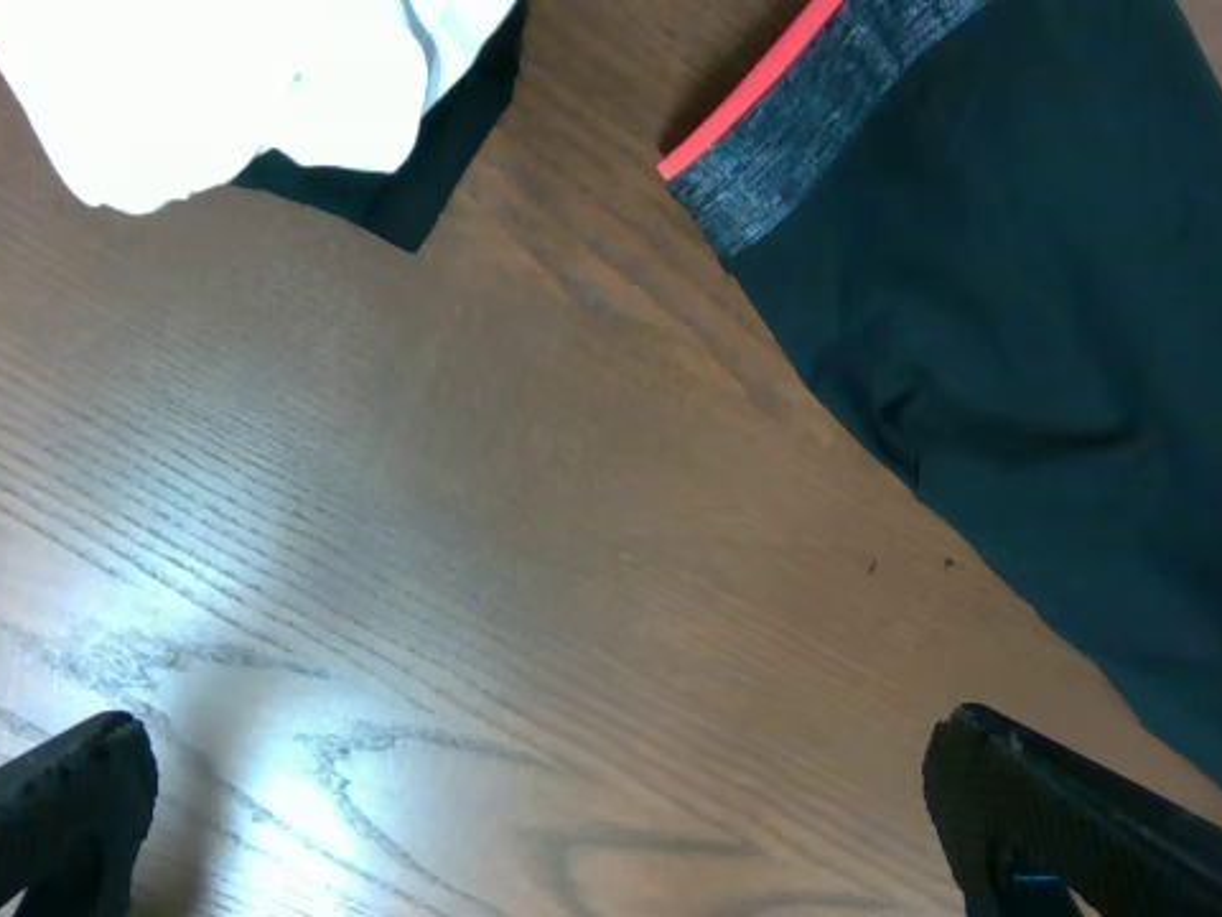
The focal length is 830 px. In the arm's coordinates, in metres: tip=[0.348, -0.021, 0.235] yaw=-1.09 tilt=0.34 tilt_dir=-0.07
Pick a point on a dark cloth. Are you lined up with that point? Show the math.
Dark cloth: pixel (1022, 268)
Where the gripper would land: (429, 443)
Error right in the picture ≈ 0.249 m
Error up in the picture ≈ 0.074 m
Picture right, in the arm's axes = (cos(yaw), sin(yaw)) = (cos(-1.09), sin(-1.09)) = (0.462, -0.887)
Picture up, in the arm's axes = (-sin(yaw), cos(yaw)) = (0.887, 0.462)
Move = error right × picture right + error up × picture up = 0.249 × (0.462, -0.887) + 0.074 × (0.887, 0.462) = (0.181, -0.187) m
Target = tip + move = (0.348, -0.021) + (0.181, -0.187) = (0.529, -0.208) m
Distance to move = √(0.181² + (-0.187)²) = 0.260 m
Lined up (within 0.02 m)? 0.260 ≥ 0.02, so no
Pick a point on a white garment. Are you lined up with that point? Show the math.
White garment: pixel (166, 87)
Where the gripper would land: (429, 443)
Error right in the picture ≈ -0.080 m
Error up in the picture ≈ 0.116 m
Picture right, in the arm's axes = (cos(yaw), sin(yaw)) = (cos(-1.09), sin(-1.09)) = (0.462, -0.887)
Picture up, in the arm's axes = (-sin(yaw), cos(yaw)) = (0.887, 0.462)
Move = error right × picture right + error up × picture up = -0.080 × (0.462, -0.887) + 0.116 × (0.887, 0.462) = (0.066, 0.125) m
Target = tip + move = (0.348, -0.021) + (0.066, 0.125) = (0.414, 0.104) m
Distance to move = √(0.066² + 0.125²) = 0.141 m
Lined up (within 0.02 m)? 0.141 ≥ 0.02, so no
